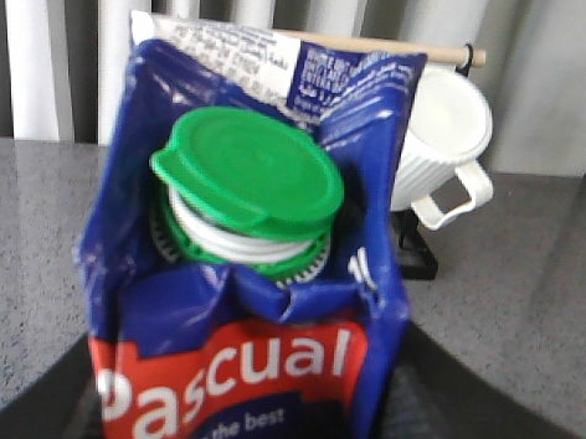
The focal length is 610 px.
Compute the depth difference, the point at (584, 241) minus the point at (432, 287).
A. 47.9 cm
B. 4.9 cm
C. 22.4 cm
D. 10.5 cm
D.
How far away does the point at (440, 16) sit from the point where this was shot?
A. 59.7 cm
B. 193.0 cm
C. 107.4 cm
A.
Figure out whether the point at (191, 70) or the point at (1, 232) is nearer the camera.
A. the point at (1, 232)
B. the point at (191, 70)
B.
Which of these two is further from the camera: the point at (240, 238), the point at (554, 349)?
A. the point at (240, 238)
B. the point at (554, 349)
B.
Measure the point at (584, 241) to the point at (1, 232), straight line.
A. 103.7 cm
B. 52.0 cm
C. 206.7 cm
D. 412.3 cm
B.
